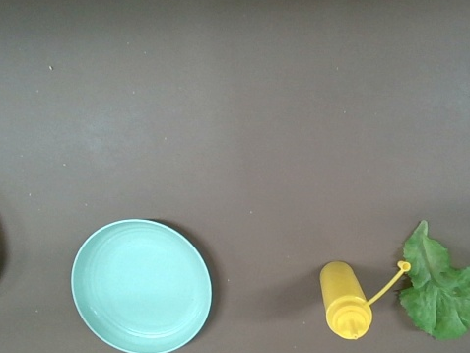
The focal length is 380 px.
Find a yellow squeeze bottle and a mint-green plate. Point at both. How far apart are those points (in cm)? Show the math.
Yellow squeeze bottle: at (349, 310), depth ≈ 38.6 cm
Mint-green plate: at (141, 278), depth ≈ 54.2 cm
Difference in the image plane ≈ 26.3 cm
Depth difference = 54.2 - 38.6 = 15.6 cm
Straight-line distance = √(difference in the image plane² + depth difference²) = √(26.3² + 15.6²) = 30.6 cm
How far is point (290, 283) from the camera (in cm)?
53.7
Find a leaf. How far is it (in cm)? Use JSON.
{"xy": [447, 298], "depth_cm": 51.9}
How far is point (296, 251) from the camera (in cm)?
52.8
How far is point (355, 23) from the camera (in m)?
0.465
